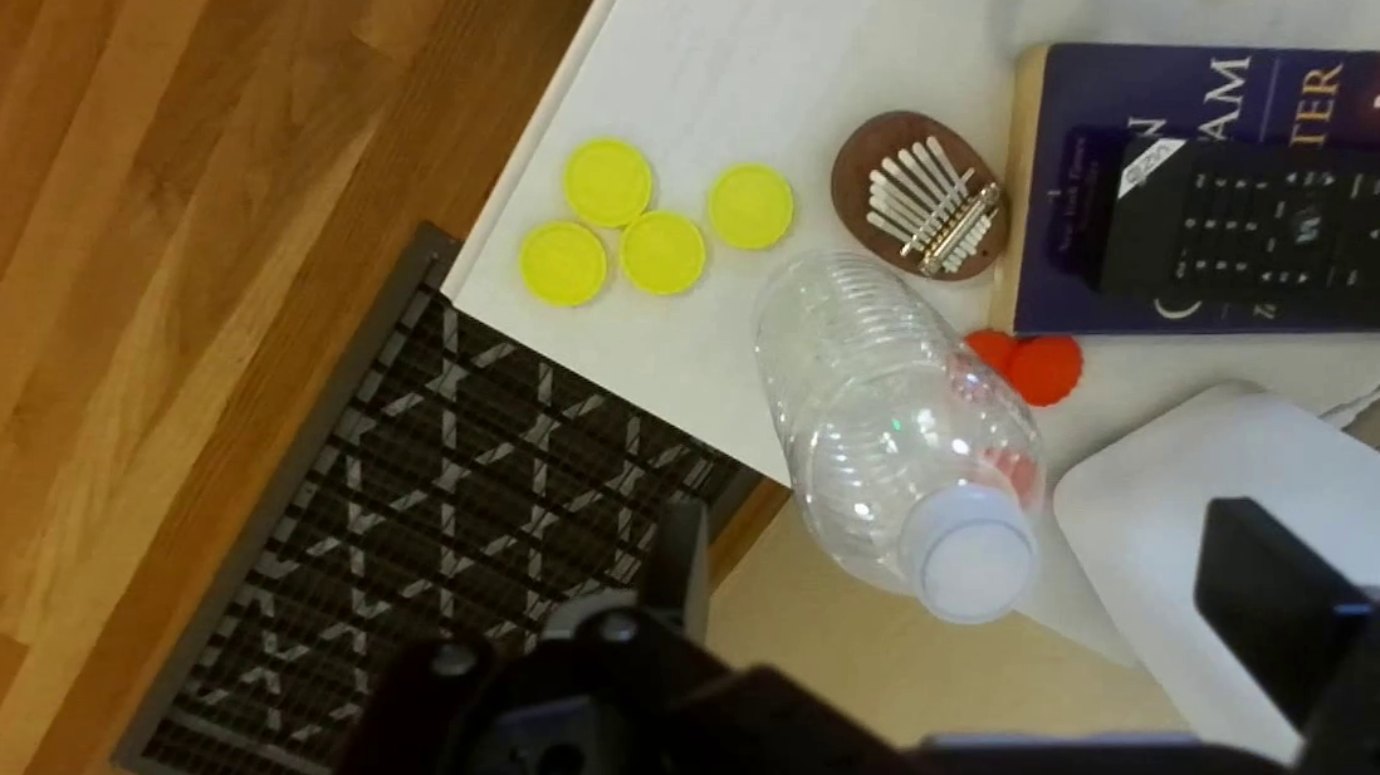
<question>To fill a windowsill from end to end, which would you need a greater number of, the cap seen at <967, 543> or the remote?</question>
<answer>the cap</answer>
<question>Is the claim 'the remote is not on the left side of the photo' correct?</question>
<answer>yes</answer>
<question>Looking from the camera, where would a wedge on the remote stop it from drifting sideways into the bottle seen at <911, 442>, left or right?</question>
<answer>left</answer>
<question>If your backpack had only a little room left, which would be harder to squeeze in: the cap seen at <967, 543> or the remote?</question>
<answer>the remote</answer>
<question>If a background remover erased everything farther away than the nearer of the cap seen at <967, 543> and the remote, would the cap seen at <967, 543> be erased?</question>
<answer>no</answer>
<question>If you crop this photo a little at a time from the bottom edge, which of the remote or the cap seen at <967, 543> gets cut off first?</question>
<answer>the cap</answer>
